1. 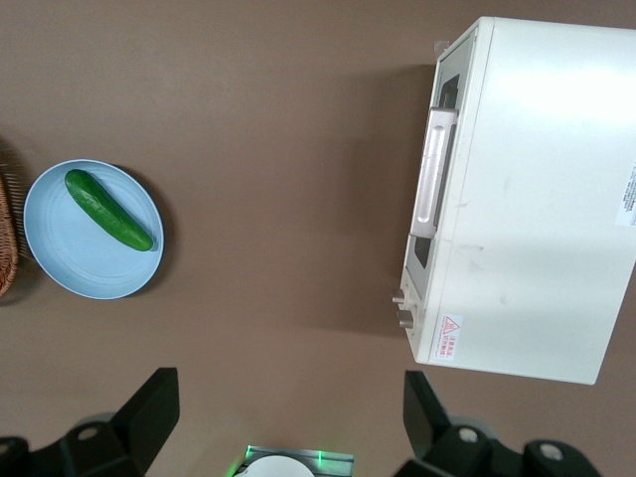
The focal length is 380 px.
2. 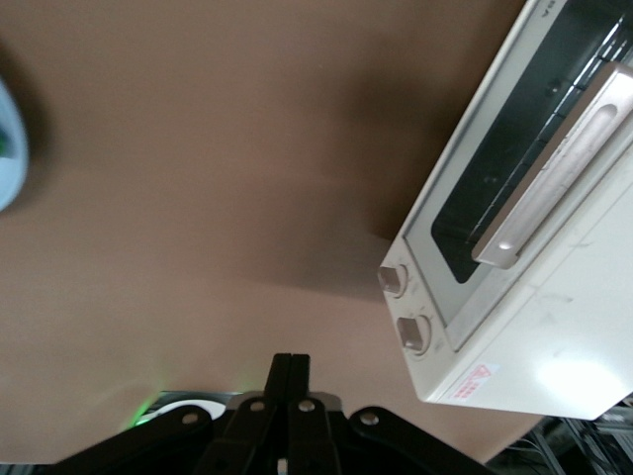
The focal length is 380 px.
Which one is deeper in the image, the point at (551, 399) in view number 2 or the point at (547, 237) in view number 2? The point at (551, 399) in view number 2 is deeper.
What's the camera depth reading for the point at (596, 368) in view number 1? Somewhere near 41.9 cm.
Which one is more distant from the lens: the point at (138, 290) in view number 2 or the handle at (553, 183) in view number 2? The point at (138, 290) in view number 2 sits farther back.
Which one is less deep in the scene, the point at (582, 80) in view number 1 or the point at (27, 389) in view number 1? The point at (582, 80) in view number 1 is closer to the camera.
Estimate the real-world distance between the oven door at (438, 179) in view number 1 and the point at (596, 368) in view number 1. They're about 27.5 cm apart.
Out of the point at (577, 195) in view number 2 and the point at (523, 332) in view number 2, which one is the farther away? I'd go with the point at (523, 332) in view number 2.
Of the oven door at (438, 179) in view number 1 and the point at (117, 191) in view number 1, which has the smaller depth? Closer: the oven door at (438, 179) in view number 1
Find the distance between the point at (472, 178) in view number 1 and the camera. I'd say 37.7 cm.
